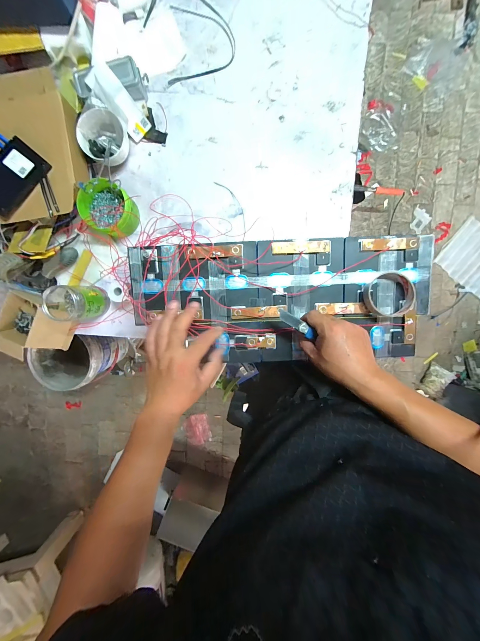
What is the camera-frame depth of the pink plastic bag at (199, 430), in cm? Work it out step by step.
Edges: (198, 413), (198, 446)
Real size across the line of sight ≈ 20.6 cm
Size in the image = 446 − 413 = 33 px
Focal length ≈ 230 px
Depth = focal length × real size ÷ size in the image = 230 × 20.6 ÷ 33 = 143.6 cm
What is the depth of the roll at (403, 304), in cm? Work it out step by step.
Edges: (362, 294), (415, 294)
Real size across the line of sight ≈ 9.7 cm
Size in the image = 415 − 362 = 53 px
Depth = focal length × real size ÷ size in the image = 230 × 9.7 ÷ 53 = 42.1 cm
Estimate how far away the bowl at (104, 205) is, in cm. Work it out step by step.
Edges: (76, 209), (138, 209)
Real size across the line of sight ≈ 15.5 cm
Size in the image = 138 − 76 = 62 px
Depth = focal length × real size ÷ size in the image = 230 × 15.5 ÷ 62 = 57.5 cm
